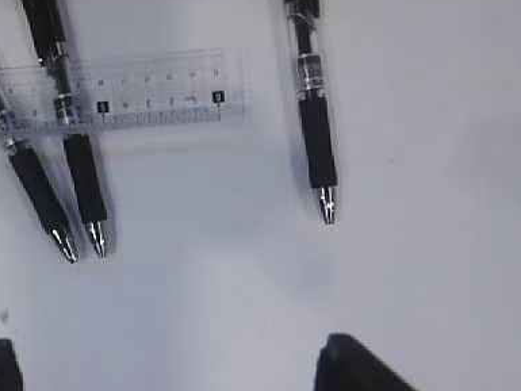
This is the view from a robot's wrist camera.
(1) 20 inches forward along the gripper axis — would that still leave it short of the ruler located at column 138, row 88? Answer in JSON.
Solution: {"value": false}
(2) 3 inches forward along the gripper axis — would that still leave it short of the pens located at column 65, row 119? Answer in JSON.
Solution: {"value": true}
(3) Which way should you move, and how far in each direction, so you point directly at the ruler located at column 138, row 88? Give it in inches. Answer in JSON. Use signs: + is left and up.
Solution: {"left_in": 0.3, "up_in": 0.2}
